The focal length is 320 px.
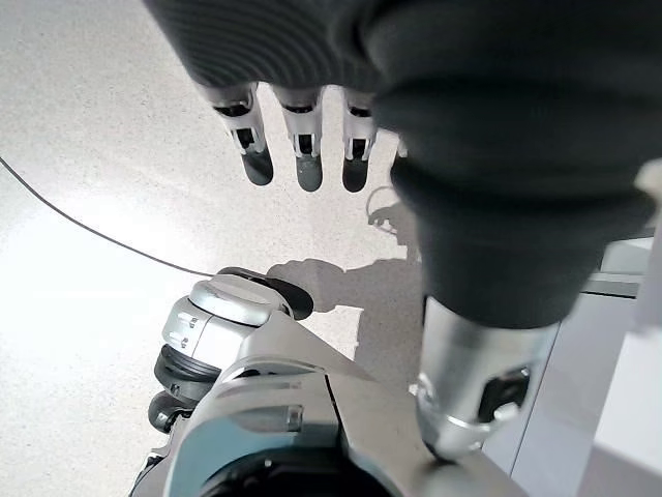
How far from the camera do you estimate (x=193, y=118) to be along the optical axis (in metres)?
0.64

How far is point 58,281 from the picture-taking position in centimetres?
58.4

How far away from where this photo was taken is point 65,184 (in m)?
0.59

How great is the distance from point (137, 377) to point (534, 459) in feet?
2.39

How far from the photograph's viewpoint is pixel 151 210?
62.0cm

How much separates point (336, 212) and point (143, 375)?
513mm

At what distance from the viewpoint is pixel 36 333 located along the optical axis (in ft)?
1.88

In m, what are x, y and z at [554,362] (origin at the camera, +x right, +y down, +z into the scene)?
(0.417, 0.163, 0.575)

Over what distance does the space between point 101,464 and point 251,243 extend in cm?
49.6

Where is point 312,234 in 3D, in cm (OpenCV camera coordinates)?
(-2.7, -8.7, 70.9)

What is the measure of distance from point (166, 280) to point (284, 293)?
0.23 m

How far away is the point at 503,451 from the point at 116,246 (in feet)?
2.73

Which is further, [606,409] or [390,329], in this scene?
[390,329]

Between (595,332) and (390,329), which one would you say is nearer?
(595,332)

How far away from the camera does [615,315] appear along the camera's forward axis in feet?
1.69

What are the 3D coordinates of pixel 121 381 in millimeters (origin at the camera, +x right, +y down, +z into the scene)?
(-381, 204, 599)

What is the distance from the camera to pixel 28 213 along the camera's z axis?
57.6 cm

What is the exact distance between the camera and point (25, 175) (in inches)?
22.68

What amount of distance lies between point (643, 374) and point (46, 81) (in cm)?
109.1

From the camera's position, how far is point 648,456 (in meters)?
0.41
